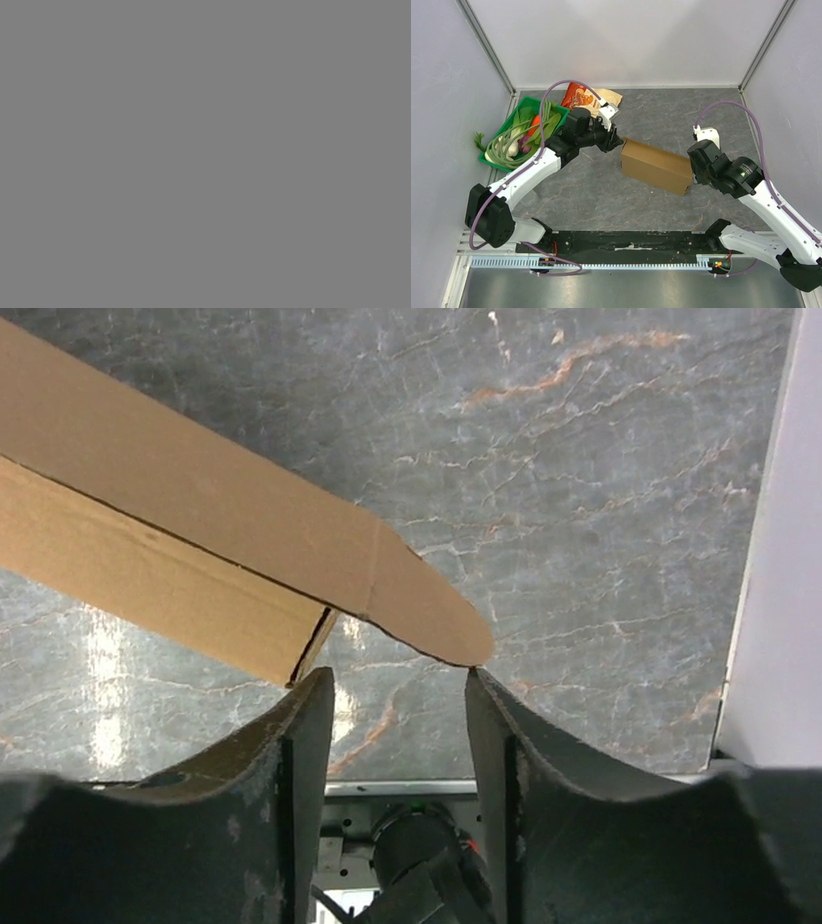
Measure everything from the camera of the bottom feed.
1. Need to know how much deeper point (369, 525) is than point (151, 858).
The offset in depth of point (369, 525) relative to point (151, 858) is 11.7 centimetres.
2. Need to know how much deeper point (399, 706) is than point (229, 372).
The offset in depth of point (399, 706) relative to point (229, 372) is 6.0 centimetres.
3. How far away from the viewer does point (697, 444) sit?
The distance between the lens and point (697, 444) is 38.1 centimetres.
